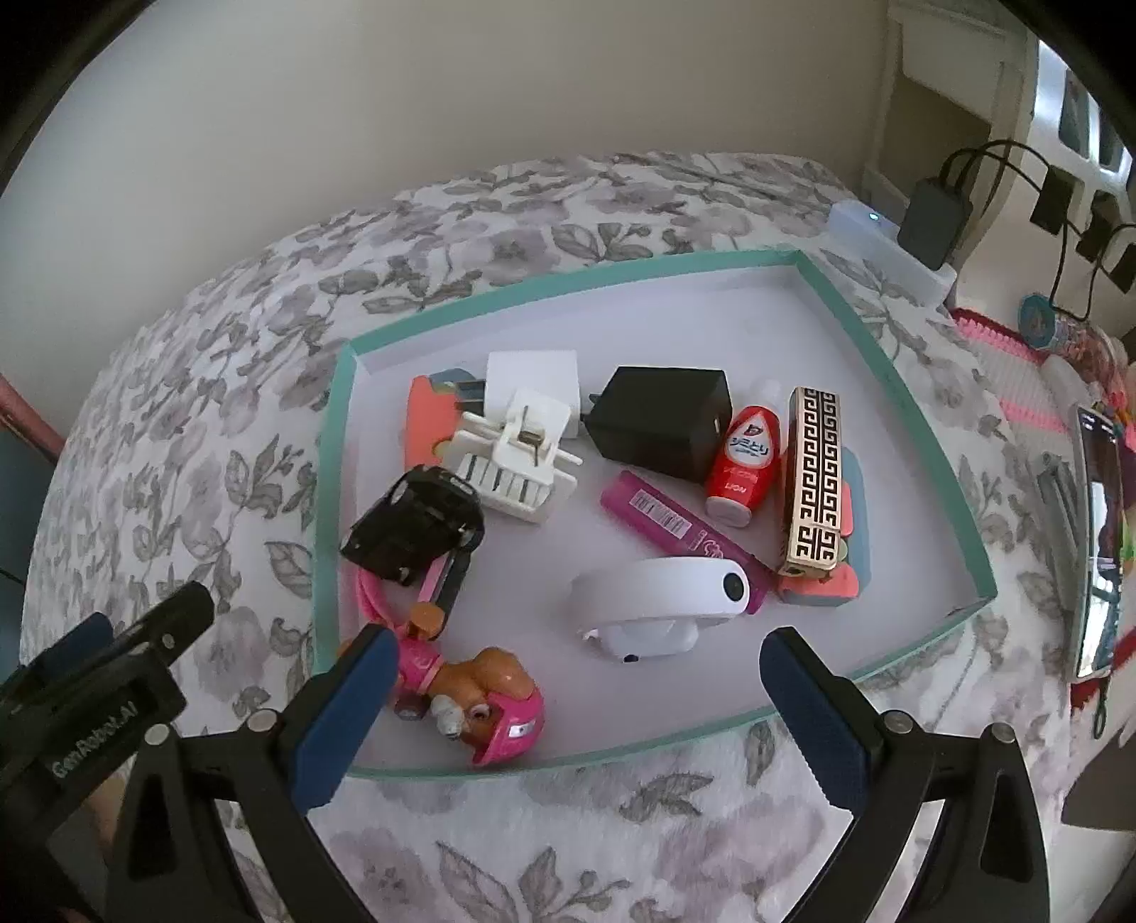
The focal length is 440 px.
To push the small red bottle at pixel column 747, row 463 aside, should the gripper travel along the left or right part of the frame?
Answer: right
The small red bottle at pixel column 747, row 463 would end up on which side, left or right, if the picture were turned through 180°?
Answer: left
